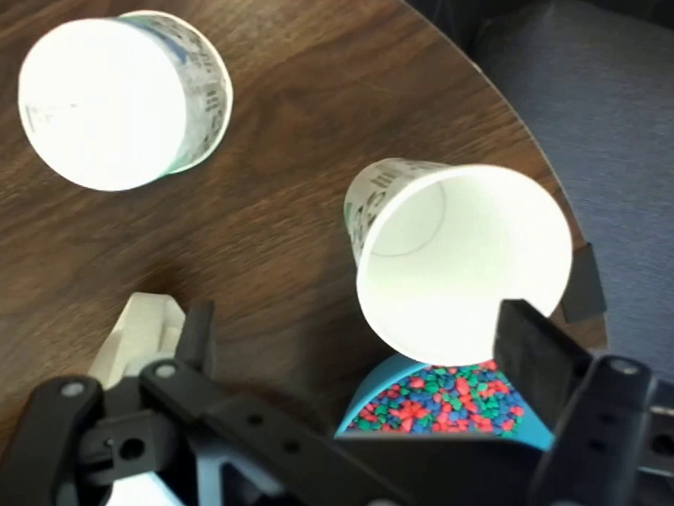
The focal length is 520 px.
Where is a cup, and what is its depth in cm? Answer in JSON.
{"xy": [458, 228], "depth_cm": 30.5}
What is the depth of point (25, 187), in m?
0.31
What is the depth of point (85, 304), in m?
0.34
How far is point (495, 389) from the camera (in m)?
0.36
